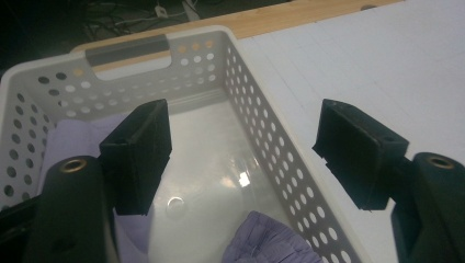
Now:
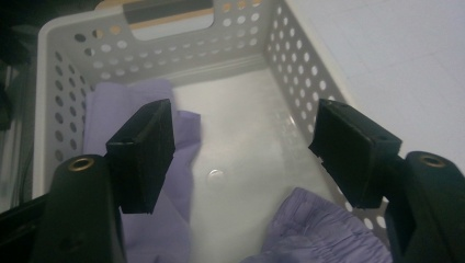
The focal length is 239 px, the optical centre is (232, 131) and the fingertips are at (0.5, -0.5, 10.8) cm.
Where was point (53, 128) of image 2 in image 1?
[5, 164]
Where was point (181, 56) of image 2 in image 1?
[144, 93]
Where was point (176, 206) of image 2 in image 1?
[132, 237]
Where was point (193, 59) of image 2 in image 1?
[156, 96]
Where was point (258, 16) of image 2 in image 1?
[213, 56]
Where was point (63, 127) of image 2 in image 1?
[17, 163]
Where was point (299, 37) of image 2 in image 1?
[245, 72]
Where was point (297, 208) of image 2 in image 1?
[251, 231]
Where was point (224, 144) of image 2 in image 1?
[184, 173]
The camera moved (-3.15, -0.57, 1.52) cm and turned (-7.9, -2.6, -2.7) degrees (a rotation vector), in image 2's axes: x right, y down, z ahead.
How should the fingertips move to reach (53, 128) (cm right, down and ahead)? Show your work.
Same point in image 1: (5, 164)
Lens distortion: small
Corrected for the turn = (5, 164) rotated by (7.9, 2.6, 2.7) degrees = (26, 120)
Disparity in x = 26 - 53 = -27 px
Pixels from centre = 26 - 232 = -206 px
Depth = (focal length * move right - pixels from centre * move ahead) / disparity = (239 * (-3.15) - (-206) * 1.52) / (-27) = (-752.85 - (-313.12)) / (-27) = -439.73 / (-27) = 16.3 cm
Right of the camera ≈ -12.4 cm
Down from the camera ≈ -0.2 cm
From the fingertips = (right, down, depth) - fingertips = (-12.4, -0.2, 16.3) - (0.5, -0.5, 10.8) = (-12.9, 0.3, 5.5) cm
Between the fingers? no
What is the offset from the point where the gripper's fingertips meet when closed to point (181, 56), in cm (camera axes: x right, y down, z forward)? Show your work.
Same point in image 1: (144, 93)
Lens distortion: small
Corrected for the turn = (144, 93) rotated by (7.9, 2.6, 2.7) degrees = (156, 55)
Disparity in x = 156 - 181 = -25 px
Pixels from centre = 156 - 232 = -76 px
Depth = (focal length * move right - pixels from centre * move ahead) / disparity = (239 * (-3.15) - (-76) * 1.52) / (-25) = (-752.85 - (-115.52)) / (-25) = -637.33 / (-25) = 25.5 cm
Right of the camera = (x - centre x) * depth / focal length = (181 - 232) * 25.5 / 239 = -5.4 cm
Down from the camera = (y - centre y) * depth / focal length = (56 - 131) * 25.5 / 239 = -8.0 cm
From the fingertips = (right, down, depth) - fingertips = (-5.4, -8.0, 25.5) - (0.5, -0.5, 10.8) = (-5.9, -7.5, 14.7) cm
Between the fingers? no
